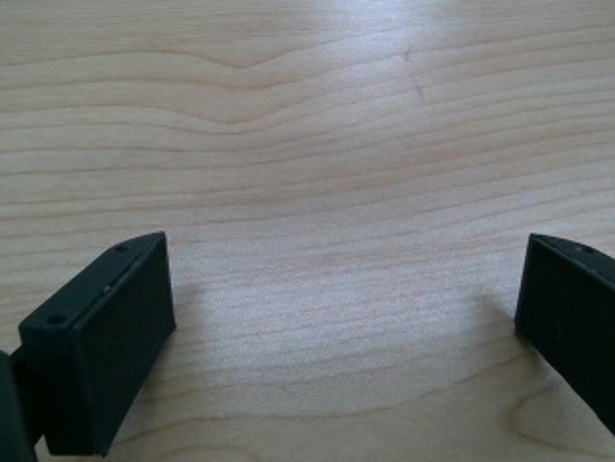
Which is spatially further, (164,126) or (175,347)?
(164,126)

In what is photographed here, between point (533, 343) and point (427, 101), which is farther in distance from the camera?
point (427, 101)

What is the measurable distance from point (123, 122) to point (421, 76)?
0.10 m

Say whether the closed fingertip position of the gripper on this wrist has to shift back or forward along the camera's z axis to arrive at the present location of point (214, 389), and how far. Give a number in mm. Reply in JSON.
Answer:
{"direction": "back", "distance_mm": 20}

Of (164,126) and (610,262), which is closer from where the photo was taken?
(610,262)

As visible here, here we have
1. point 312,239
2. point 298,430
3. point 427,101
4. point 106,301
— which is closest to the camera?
point 106,301

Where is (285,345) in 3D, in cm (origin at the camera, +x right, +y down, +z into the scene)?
(-0.5, 2.7, 9.9)

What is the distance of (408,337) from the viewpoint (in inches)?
3.92

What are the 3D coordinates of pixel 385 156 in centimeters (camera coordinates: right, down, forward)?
(2.3, -2.2, 12.4)

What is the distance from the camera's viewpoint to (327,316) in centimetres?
10.2

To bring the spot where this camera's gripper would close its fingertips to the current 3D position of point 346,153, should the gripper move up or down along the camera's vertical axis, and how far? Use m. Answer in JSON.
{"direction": "up", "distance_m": 0.031}

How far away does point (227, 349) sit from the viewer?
0.323ft

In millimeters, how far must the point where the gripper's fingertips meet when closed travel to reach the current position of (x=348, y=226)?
9

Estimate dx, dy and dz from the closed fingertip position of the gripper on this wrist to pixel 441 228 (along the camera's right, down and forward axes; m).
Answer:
(0.027, -0.008, 0.000)

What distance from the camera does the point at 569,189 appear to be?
0.392 feet

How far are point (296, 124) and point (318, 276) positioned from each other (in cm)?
5.0

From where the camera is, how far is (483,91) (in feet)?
0.45

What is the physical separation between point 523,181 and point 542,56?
0.06m

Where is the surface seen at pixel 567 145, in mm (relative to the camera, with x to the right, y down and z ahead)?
(80, -26, 127)

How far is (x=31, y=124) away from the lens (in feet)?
0.42

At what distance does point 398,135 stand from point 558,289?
6.7 cm

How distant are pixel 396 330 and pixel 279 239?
3.8cm

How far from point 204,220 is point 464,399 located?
0.08m

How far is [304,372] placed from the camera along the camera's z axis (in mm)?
96

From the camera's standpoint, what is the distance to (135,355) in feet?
0.24

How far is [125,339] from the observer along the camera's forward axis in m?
0.07

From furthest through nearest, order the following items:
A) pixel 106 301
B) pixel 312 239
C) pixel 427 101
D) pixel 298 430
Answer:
pixel 427 101 > pixel 312 239 > pixel 298 430 > pixel 106 301
